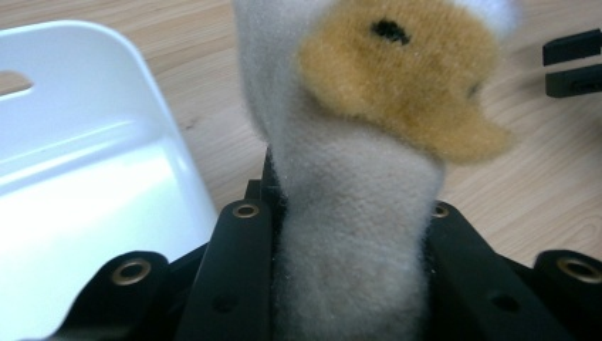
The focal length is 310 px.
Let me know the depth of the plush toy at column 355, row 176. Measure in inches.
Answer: Looks like 2.5 inches.
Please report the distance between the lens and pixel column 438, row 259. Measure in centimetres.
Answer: That's 6.4 centimetres.
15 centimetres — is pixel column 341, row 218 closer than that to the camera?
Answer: yep
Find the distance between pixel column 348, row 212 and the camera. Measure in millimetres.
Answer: I'd say 66 millimetres.
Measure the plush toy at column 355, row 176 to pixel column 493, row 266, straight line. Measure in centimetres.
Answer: The distance is about 3.3 centimetres.
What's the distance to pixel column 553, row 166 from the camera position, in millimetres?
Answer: 300 millimetres, roughly.
